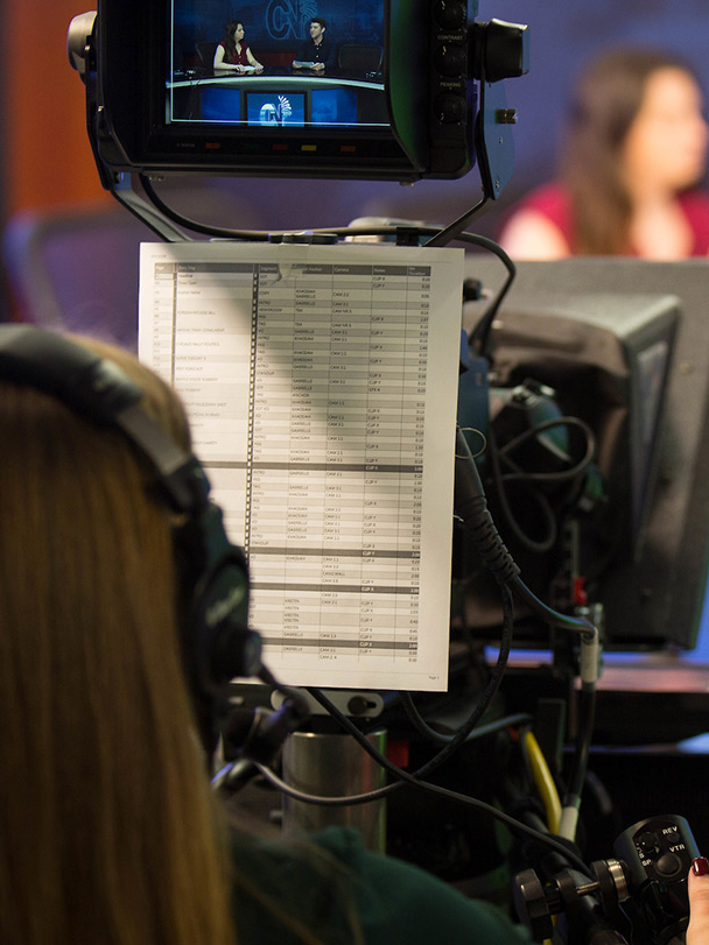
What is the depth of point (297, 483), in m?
2.280
